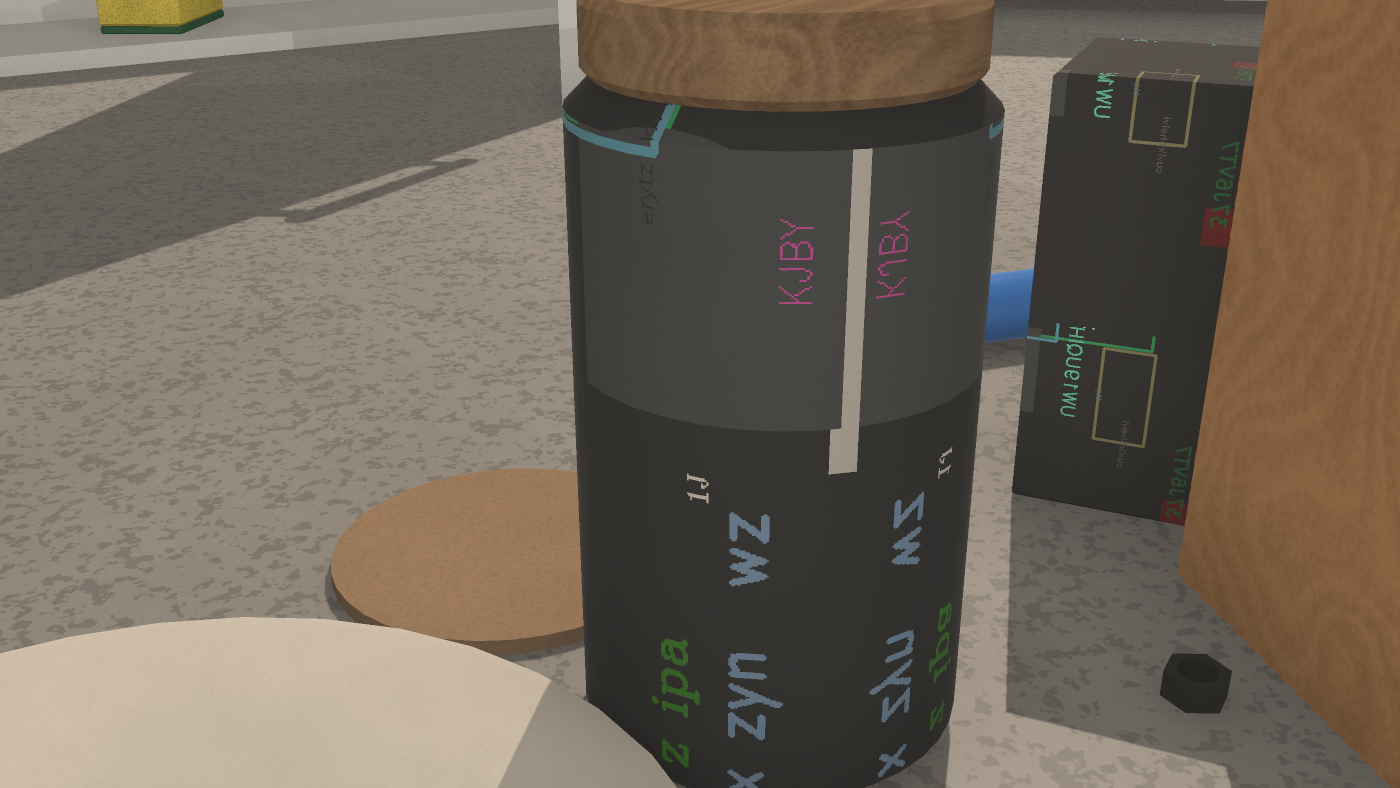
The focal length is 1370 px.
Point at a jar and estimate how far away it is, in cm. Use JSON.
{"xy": [778, 373], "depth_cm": 22.6}
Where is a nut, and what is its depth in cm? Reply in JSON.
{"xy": [1195, 683], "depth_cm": 29.4}
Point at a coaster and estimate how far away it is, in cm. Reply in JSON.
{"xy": [470, 561], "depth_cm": 34.7}
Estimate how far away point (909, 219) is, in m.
0.221
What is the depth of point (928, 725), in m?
0.271
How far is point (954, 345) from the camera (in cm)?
23.8
